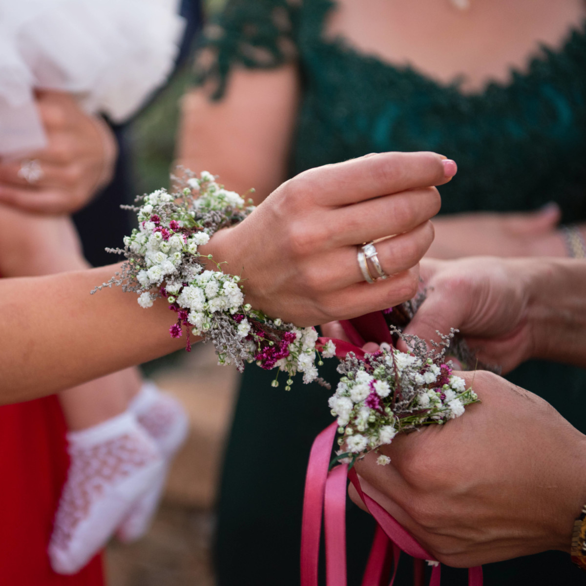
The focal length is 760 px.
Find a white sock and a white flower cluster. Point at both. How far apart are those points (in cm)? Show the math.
White sock: at (101, 487), depth ~ 54.0 cm
White flower cluster: at (393, 399), depth ~ 32.4 cm
Difference in the image plane ~ 20.3 cm
Depth difference = 54.0 - 32.4 = 21.6 cm
Total distance = sqrt(difference in the image plane**2 + depth difference**2) = sqrt(20.3**2 + 21.6**2) = 29.6 cm
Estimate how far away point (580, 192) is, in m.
0.572
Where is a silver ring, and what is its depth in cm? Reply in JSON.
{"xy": [374, 259], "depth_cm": 31.2}
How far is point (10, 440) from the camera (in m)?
0.431
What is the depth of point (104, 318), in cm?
35.3
